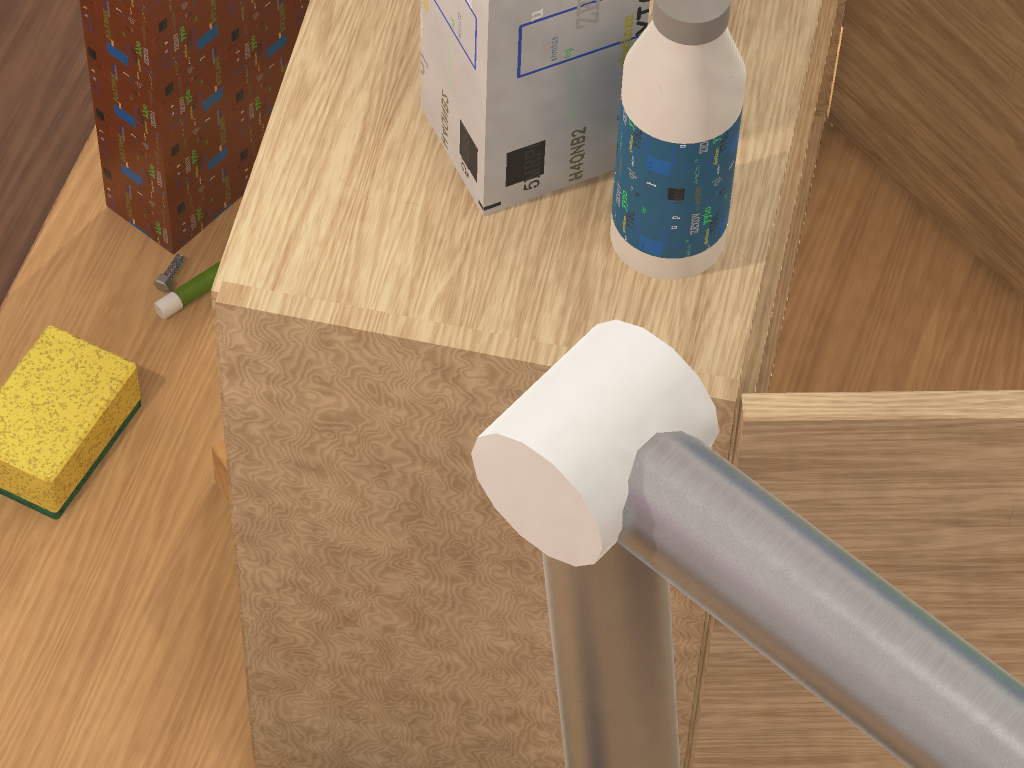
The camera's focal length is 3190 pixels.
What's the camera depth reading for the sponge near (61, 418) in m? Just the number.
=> 1.75
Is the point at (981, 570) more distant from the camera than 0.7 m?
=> yes
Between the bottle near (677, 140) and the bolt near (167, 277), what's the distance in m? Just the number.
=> 0.64
